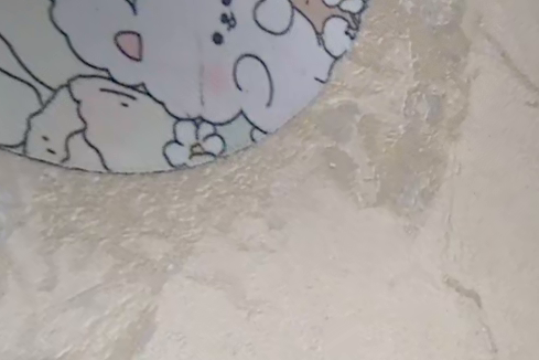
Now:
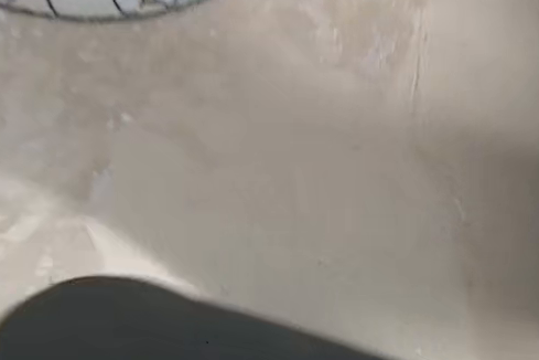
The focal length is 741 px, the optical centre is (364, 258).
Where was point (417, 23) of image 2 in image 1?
[451, 157]
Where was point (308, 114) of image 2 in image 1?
[346, 254]
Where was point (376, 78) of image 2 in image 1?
[412, 215]
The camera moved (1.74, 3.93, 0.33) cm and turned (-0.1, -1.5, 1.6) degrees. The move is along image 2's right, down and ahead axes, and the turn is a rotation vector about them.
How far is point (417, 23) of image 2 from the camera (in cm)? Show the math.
Same point in image 1: (451, 157)
Lens distortion: small, but non-square pixels can throw off triangulation
Estimated depth ≈ 24.4 cm
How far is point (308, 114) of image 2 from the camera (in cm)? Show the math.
Same point in image 1: (346, 254)
Lens distortion: small, but non-square pixels can throw off triangulation
Estimated depth ≈ 22.5 cm
